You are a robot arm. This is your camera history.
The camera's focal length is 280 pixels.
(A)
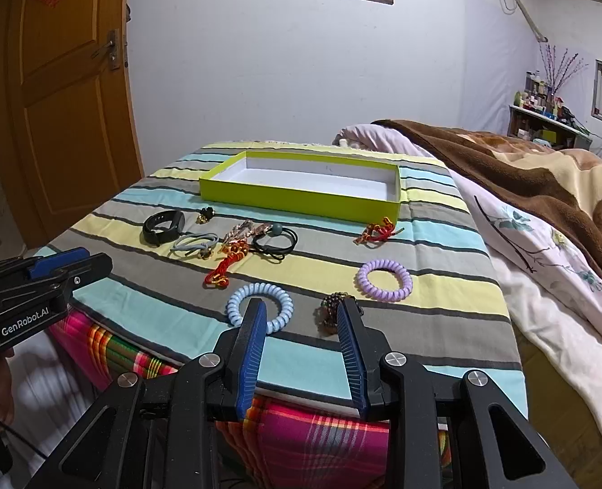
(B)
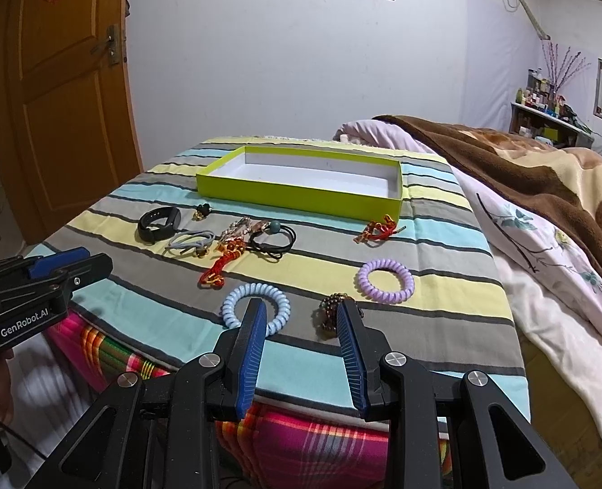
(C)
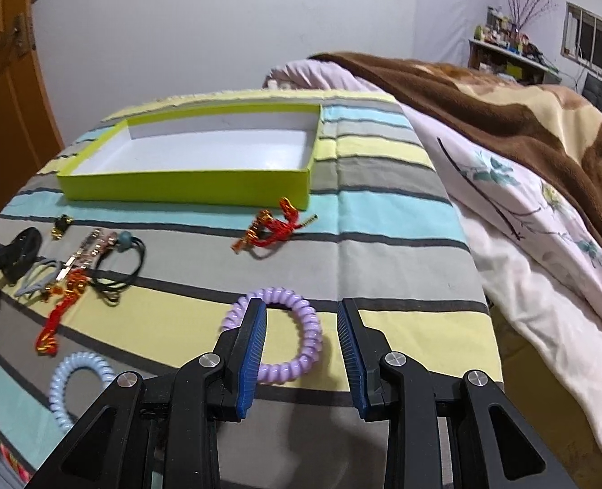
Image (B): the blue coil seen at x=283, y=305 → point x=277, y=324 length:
2 cm
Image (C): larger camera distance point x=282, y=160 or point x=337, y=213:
Point x=282, y=160
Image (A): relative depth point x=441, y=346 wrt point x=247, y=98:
-112 cm
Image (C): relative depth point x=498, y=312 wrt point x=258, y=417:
19 cm
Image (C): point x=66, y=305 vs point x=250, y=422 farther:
Point x=66, y=305
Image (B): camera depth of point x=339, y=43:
121 cm
